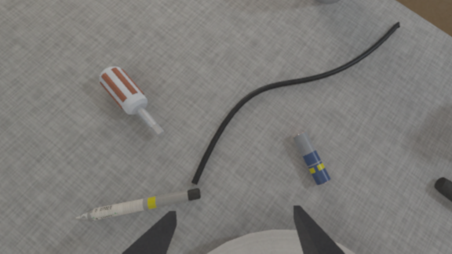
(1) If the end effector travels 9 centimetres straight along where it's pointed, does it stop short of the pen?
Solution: No.
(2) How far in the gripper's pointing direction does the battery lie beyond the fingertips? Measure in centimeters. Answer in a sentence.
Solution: Along where the gripper points, the separation between its tips and the battery is 7.6 centimetres.
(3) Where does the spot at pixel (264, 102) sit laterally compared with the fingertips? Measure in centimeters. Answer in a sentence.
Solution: The TCP must translate sideways to align with the spot at pixel (264, 102), by 2.6 centimetres to the right.
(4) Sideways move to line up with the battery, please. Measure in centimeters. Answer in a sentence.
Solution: The lateral move that lines the hand up with the battery is 6.8 centimetres to the right.
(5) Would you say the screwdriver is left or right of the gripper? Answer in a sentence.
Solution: From the hand's current position, the screwdriver is to the left.
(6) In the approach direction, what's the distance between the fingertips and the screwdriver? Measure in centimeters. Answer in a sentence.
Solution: Counting only the direction the gripper points, the screwdriver is ahead of the jaw tips by 7.6 centimetres.
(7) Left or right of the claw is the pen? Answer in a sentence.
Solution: To reach the pen, the hand has to go left.
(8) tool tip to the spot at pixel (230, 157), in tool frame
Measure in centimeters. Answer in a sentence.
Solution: In gripper coordinates, the offset from the fingertips to the spot at pixel (230, 157) is 0.8 centimetres to the left, 1.2 centimetres up and 8.4 centimetres forward.
